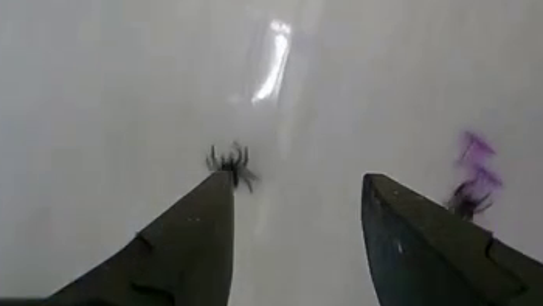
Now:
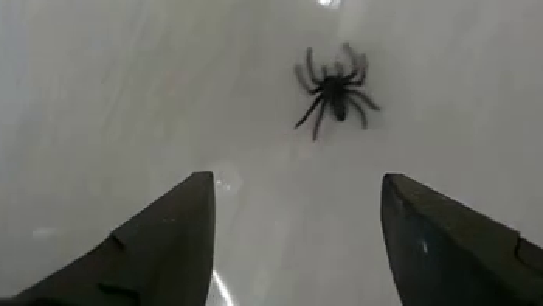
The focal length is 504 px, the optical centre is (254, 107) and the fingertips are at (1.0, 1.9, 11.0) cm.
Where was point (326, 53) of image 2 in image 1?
[223, 148]
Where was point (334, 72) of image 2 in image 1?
[228, 159]
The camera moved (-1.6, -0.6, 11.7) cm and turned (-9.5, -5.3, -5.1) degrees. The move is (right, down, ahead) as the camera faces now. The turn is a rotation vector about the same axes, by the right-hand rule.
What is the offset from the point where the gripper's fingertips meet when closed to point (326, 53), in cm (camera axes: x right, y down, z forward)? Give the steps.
Match in image 1: (223, 148)
Lens distortion: small
Without the rotation = (223, 148) rotated by (9.5, 5.3, 5.1) degrees = (270, 63)
Shift in x = 270 - 326 = -56 px
Pixels from centre = 270 - 254 = 16 px
Depth = (focal length · move right - pixels from centre · move ahead) / shift = (504 · (-1.6) - 16 · 11.7) / (-56) = (-806.4 - 187.2) / (-56) = -993.6 / (-56) = 17.7 cm
Right of the camera = (x - centre x) · depth / focal length = (326 - 254) · 17.7 / 504 = 2.5 cm
Down from the camera = (y - centre y) · depth / focal length = (53 - 107) · 17.7 / 504 = -1.9 cm
Offset = (right, down, depth) - fingertips = (2.5, -1.9, 17.7) - (1.0, 1.9, 11.0) = (1.5, -3.8, 6.7) cm
Is that point where the fingertips would close? no
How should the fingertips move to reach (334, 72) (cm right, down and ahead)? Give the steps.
Match in image 1: (228, 159)
Lens distortion: small
Without the rotation = (228, 159) rotated by (9.5, 5.3, 5.1) degrees = (274, 75)
Shift in x = 274 - 334 = -60 px
Pixels from centre = 274 - 254 = 20 px
Depth = (focal length · move right - pixels from centre · move ahead) / shift = (504 · (-1.6) - 20 · 11.7) / (-60) = (-806.4 - 234) / (-60) = -1040.4 / (-60) = 17.3 cm
Right of the camera = (x - centre x) · depth / focal length = (334 - 254) · 17.3 / 504 = 2.7 cm
Down from the camera = (y - centre y) · depth / focal length = (72 - 107) · 17.3 / 504 = -1.2 cm
Offset = (right, down, depth) - fingertips = (2.7, -1.2, 17.3) - (1.0, 1.9, 11.0) = (1.7, -3.1, 6.3) cm
Is that point where the fingertips would close? no
